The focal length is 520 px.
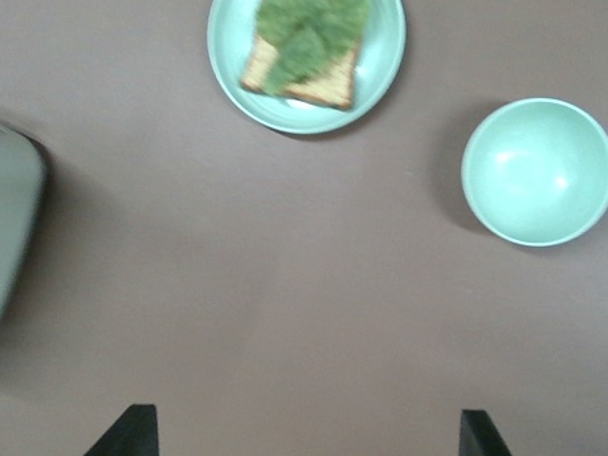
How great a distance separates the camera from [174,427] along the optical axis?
1.912ft

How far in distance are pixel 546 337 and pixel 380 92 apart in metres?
0.302

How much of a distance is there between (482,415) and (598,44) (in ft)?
1.612

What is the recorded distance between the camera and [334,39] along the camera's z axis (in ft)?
1.681

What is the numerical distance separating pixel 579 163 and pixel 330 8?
0.944 ft

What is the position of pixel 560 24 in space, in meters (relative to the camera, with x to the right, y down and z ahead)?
(0.258, -0.205, 0.501)

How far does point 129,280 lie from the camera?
1.931ft

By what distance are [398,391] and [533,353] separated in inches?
5.76

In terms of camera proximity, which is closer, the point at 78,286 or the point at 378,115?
the point at 378,115

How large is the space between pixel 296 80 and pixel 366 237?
17.6 cm

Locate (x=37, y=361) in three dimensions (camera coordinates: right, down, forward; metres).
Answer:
(-0.308, 0.155, 0.611)

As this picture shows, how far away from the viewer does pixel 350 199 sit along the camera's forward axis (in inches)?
21.34

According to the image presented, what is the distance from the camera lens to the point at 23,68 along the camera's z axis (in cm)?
60.6

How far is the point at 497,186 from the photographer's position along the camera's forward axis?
1.642ft

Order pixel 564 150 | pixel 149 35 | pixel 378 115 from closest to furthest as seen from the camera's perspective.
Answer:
pixel 564 150 < pixel 378 115 < pixel 149 35

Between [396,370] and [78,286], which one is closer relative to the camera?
[396,370]

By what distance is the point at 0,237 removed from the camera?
553mm

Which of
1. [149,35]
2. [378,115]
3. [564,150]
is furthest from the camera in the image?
[149,35]

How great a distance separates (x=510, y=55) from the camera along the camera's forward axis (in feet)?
1.674

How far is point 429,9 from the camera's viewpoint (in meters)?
0.524

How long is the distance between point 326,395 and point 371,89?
1.071ft

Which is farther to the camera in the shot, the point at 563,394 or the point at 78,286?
the point at 78,286

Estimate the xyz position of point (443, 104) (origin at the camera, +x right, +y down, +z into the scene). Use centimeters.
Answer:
(14.4, -12.8, 52.3)
